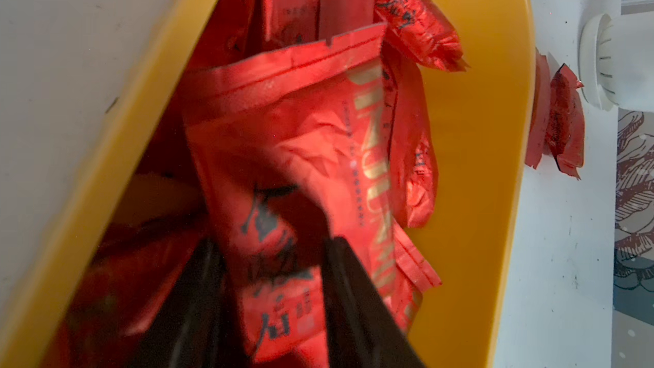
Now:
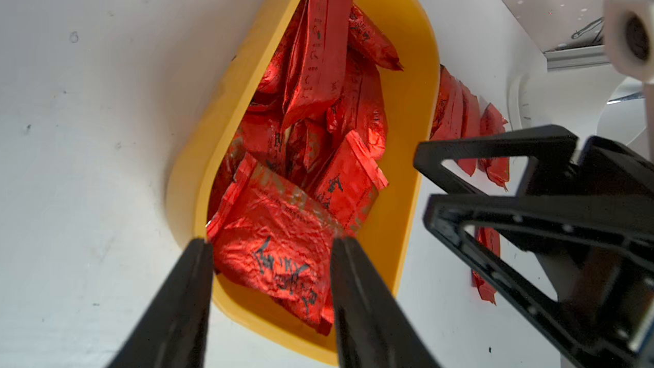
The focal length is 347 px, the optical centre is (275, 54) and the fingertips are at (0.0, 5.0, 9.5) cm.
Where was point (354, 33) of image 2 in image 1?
[385, 16]
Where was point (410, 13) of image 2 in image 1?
out of view
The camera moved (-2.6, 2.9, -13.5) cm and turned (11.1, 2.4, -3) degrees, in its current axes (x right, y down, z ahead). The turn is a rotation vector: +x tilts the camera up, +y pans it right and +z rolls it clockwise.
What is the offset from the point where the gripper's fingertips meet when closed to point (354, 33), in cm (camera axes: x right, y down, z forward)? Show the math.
Same point in image 1: (385, 16)
Lens distortion: small
With the camera's turn undone = (385, 16) rotated by (-11.1, -2.4, 3) degrees = (369, 89)
Parallax in y = 89 - 33 = 56 px
Pixels from centre = 89 - 54 = 35 px
Depth = (focal length · move down - pixels from centre · move ahead) / parallax = (347 · 2.9 - 35 · (-13.5)) / 56 = (1006.3 - (-472.5)) / 56 = 1478.8 / 56 = 26.4 cm
Right of the camera = (x - centre x) · depth / focal length = (354 - 275) · 26.4 / 347 = 6.0 cm
Down from the camera = (y - centre y) · depth / focal length = (33 - 54) · 26.4 / 347 = -1.6 cm
From the fingertips = (right, down, depth) - fingertips = (6.0, -1.6, 26.4) - (0.0, 5.0, 9.5) = (6.0, -6.6, 16.9) cm
Between the fingers? no
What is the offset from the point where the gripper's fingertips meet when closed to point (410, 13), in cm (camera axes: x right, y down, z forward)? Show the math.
Same point in image 1: out of view, so can't triangulate
Depth by eye ≈ 29.7 cm
Right of the camera ≈ 11.6 cm
Down from the camera ≈ -3.3 cm
From the fingertips = (right, down, depth) - fingertips = (11.6, -3.3, 29.7) - (0.0, 5.0, 9.5) = (11.6, -8.3, 20.2) cm
Between the fingers? no
